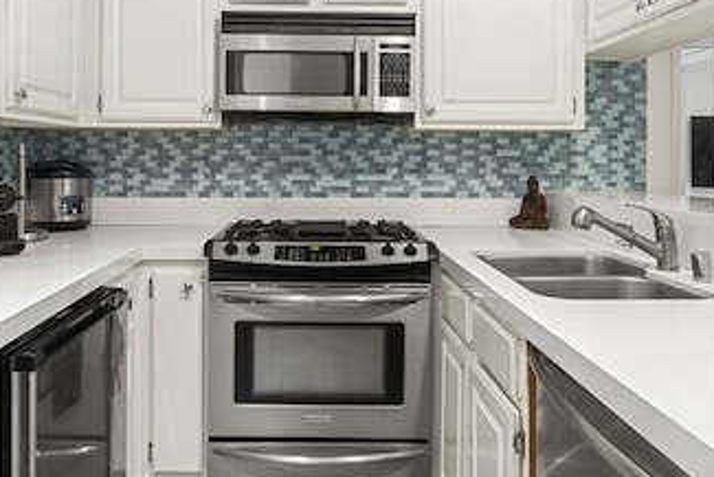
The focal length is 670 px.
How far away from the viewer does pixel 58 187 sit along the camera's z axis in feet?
8.34

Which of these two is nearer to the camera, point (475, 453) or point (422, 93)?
point (475, 453)

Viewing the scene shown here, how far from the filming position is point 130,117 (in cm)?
253

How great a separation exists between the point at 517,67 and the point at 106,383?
6.16 ft

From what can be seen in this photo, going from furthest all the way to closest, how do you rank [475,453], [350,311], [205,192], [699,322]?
[205,192]
[350,311]
[475,453]
[699,322]

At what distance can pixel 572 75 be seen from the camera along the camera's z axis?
267 cm

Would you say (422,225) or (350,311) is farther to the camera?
(422,225)

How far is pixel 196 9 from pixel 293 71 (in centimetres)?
46

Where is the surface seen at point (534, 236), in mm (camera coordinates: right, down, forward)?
(678, -20, 2695)

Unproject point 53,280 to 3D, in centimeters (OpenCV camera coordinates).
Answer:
(-75, 10, 162)

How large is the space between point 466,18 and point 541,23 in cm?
29

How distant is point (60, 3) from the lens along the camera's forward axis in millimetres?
2234

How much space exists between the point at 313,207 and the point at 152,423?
3.55 feet

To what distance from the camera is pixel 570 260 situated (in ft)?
7.40

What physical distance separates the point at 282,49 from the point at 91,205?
3.46 feet

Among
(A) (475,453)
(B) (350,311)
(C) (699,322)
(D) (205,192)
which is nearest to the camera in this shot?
(C) (699,322)

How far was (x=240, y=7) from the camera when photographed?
2522 millimetres

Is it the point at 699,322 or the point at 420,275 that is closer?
the point at 699,322

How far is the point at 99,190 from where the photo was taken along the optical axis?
9.40 feet

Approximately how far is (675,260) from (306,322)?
3.74ft

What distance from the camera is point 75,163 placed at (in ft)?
9.08

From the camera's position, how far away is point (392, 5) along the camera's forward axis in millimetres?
2568

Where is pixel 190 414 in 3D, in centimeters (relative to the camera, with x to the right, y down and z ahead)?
(-60, 61, 242)
